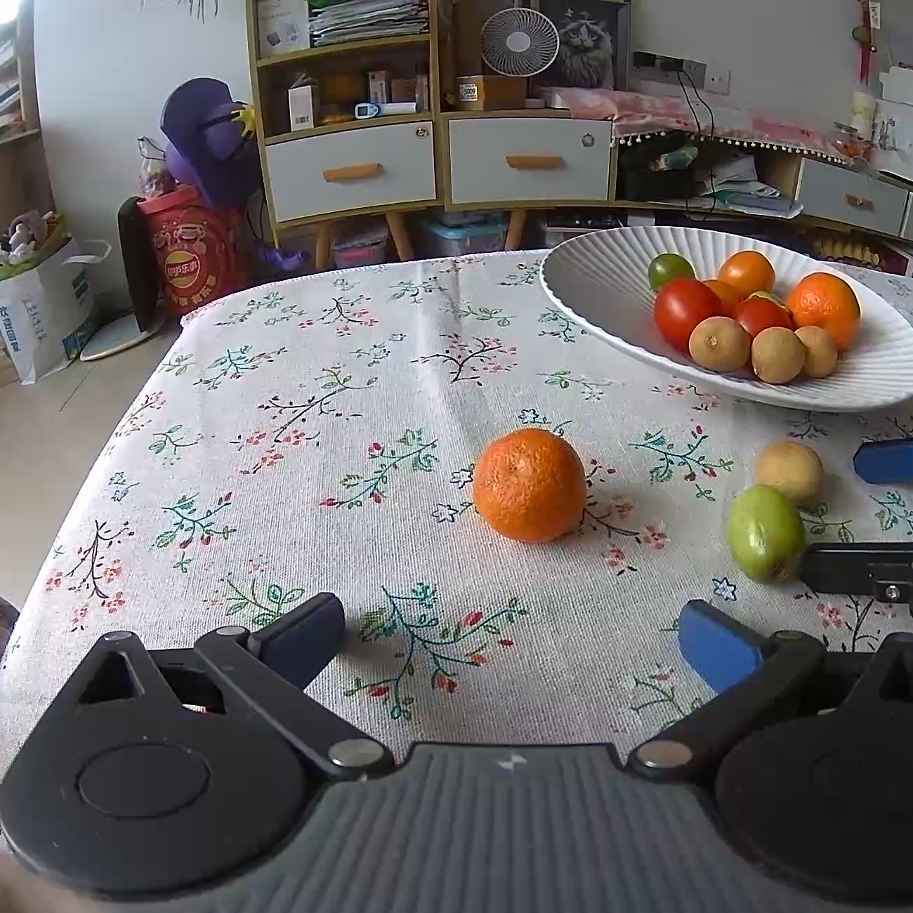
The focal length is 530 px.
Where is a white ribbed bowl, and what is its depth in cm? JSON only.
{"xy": [595, 277], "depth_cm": 27.0}
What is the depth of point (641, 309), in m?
0.267
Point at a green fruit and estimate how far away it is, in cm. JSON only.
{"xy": [763, 524], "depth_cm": 14.9}
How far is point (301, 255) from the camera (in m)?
1.010
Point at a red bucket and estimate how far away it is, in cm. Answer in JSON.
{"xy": [194, 236], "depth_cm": 94.4}
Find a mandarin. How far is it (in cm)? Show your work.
Position in the image: (529, 477)
Edges: (529, 428), (529, 542)
Span in the image = 542 - 428 = 114 px
Real span: about 3.6 cm
Depth = focal length * real span / span in the image = 530 * 3.6 / 114 = 16.7 cm
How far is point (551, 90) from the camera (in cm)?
95.6
